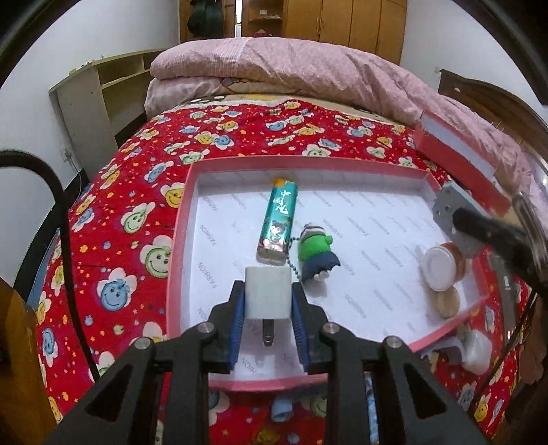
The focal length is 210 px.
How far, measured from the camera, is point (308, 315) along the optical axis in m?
0.09

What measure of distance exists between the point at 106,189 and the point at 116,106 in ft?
4.87

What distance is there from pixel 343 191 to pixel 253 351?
0.17 metres

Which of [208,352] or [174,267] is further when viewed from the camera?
[174,267]

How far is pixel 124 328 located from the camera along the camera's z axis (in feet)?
0.39

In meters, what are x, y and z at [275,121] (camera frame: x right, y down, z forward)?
(0.018, -0.201, 0.335)

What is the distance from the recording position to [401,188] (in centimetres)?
21.4

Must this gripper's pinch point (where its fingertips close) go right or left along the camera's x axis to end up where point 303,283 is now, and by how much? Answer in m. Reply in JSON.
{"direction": "right", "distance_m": 0.029}

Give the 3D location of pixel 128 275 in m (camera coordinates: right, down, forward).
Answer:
(-0.111, 0.033, 0.143)

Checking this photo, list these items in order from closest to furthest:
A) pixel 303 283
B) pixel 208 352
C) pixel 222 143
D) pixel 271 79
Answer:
pixel 208 352 < pixel 303 283 < pixel 222 143 < pixel 271 79

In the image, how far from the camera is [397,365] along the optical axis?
0.05m

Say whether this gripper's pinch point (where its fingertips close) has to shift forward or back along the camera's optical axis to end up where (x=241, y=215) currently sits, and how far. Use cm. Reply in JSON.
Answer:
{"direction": "forward", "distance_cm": 5.1}

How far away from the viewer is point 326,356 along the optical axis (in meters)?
0.07

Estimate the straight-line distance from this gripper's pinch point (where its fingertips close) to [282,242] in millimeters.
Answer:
40

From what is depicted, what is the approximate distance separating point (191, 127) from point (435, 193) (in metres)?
0.40

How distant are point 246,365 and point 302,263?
0.274 feet

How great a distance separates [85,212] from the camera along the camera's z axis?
0.18m

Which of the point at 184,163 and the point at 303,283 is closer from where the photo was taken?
the point at 303,283

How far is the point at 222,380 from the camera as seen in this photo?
109 millimetres

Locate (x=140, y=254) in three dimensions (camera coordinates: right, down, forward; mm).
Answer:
(-103, 17, 152)

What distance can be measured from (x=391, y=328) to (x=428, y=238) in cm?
11.6

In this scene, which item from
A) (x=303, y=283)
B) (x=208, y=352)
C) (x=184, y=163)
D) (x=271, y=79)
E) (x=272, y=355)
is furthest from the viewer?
(x=271, y=79)

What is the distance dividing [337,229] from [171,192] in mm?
164

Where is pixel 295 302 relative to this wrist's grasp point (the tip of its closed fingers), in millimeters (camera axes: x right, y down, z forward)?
(15, 0, -30)

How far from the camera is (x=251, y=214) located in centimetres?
18.2

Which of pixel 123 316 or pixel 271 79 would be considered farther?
pixel 271 79

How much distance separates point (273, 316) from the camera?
0.10m
